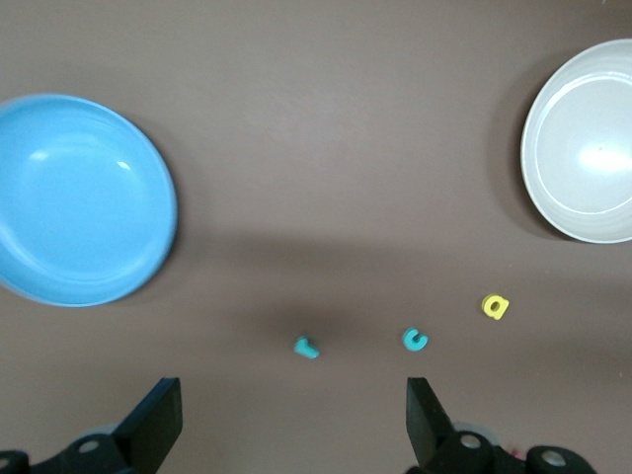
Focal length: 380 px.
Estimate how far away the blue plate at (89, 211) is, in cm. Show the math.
Real span ≈ 19.4 cm
Edge pixels: (88, 101), (88, 305)
Apparent span = 305 - 101 = 204 px
Distance from the camera = focal length * real span / apparent span = 380 * 19.4 / 204 = 36.1 cm
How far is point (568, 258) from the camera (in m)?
0.42
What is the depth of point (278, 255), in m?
0.40
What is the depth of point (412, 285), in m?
0.41
